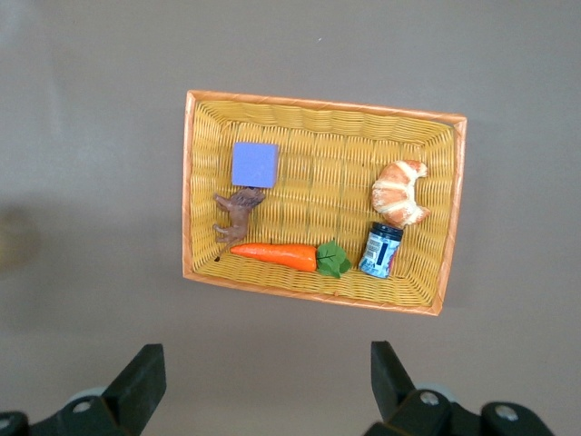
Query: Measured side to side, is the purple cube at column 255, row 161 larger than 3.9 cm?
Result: Yes.
